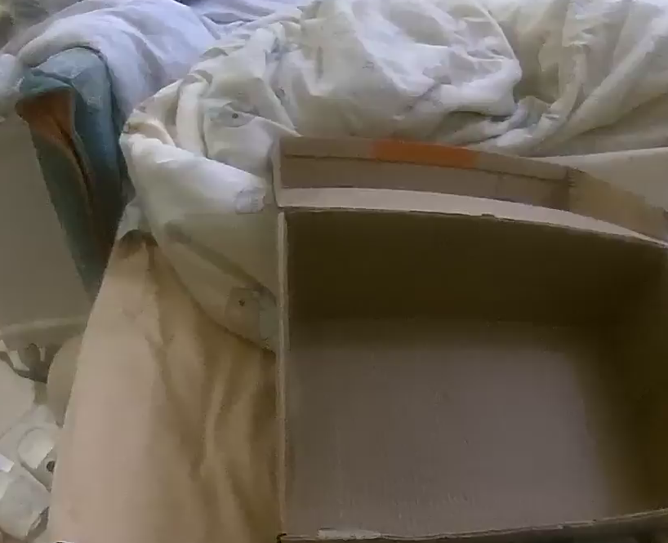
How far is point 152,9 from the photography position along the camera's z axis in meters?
0.582

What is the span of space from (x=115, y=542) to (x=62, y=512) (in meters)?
0.057

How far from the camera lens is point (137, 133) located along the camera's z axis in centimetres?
46.5

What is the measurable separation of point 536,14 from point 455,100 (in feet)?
0.879

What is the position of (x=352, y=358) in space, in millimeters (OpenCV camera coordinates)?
(13, 61, 350)

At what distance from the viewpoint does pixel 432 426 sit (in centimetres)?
31.8

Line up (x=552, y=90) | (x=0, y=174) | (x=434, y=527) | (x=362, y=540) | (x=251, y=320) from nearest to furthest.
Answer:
1. (x=362, y=540)
2. (x=434, y=527)
3. (x=251, y=320)
4. (x=552, y=90)
5. (x=0, y=174)

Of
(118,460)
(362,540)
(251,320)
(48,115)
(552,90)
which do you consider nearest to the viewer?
(362,540)

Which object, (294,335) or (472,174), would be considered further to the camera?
(472,174)

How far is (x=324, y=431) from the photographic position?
1.024ft

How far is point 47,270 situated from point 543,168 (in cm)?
83.8

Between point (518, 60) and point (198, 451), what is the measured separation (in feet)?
1.984

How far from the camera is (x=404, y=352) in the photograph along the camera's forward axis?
357mm

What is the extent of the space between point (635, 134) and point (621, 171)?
0.066m

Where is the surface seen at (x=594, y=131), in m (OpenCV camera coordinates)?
(0.308, -0.185, 0.536)

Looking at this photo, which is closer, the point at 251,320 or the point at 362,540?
the point at 362,540

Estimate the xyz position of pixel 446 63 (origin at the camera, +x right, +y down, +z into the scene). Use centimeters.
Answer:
(12.4, -23.8, 52.2)

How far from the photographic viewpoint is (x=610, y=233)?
1.024 feet

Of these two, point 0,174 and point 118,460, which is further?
point 0,174

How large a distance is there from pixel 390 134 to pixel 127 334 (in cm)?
30.4

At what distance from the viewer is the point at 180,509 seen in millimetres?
278

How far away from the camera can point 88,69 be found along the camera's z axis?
0.479 meters

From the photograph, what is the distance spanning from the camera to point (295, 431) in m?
0.311
